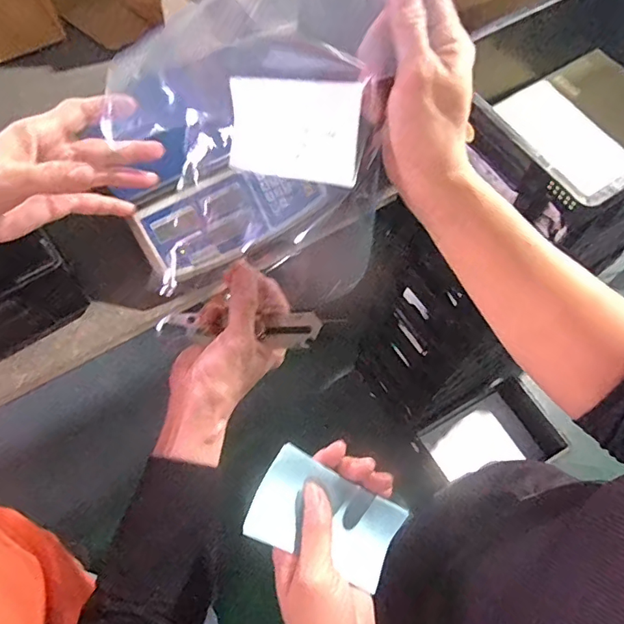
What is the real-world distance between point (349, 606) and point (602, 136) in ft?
2.14

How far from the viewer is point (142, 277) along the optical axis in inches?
27.73

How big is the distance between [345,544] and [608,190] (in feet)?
1.34

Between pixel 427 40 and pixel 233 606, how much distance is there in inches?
16.00

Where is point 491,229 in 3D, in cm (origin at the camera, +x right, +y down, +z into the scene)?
(11.3, -5.1, 31.3)

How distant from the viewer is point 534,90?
67.9 centimetres

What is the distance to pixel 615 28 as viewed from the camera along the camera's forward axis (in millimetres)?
686

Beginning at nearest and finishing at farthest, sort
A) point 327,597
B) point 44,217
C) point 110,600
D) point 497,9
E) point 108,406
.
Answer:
point 327,597
point 110,600
point 44,217
point 497,9
point 108,406

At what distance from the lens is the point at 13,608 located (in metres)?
0.29

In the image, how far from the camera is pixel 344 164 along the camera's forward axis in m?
0.32

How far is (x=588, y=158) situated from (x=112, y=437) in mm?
1241

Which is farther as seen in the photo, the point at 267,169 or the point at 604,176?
the point at 604,176

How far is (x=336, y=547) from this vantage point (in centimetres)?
31.6

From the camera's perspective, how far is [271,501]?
298 millimetres

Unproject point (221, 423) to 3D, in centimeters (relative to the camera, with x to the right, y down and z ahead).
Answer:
(-6.4, 8.0, 34.4)

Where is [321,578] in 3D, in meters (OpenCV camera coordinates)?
(0.005, 0.155, 0.274)

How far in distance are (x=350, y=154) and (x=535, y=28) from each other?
0.59 meters

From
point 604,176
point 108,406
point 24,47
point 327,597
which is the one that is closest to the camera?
point 327,597

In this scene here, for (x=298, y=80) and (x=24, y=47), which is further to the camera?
(x=24, y=47)

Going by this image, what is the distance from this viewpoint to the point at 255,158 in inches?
14.33

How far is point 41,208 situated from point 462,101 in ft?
0.95

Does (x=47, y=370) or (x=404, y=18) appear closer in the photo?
(x=404, y=18)

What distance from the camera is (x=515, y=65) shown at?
2.547 feet
